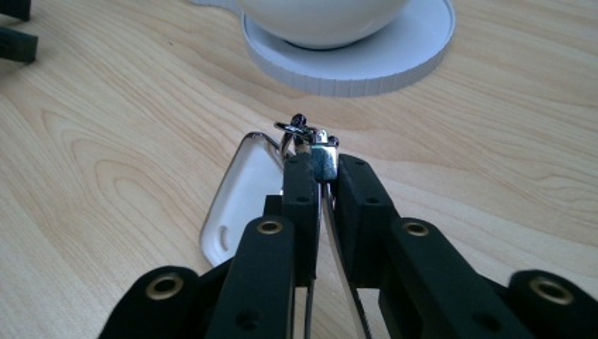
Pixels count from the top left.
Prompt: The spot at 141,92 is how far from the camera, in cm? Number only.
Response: 22.9

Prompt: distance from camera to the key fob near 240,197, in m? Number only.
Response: 0.169

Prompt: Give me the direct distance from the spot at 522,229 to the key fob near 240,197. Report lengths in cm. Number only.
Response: 14.8

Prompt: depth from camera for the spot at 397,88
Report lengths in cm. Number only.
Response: 21.3

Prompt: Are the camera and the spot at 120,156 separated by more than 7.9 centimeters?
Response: Yes.

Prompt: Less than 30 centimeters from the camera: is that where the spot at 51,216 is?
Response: Yes.

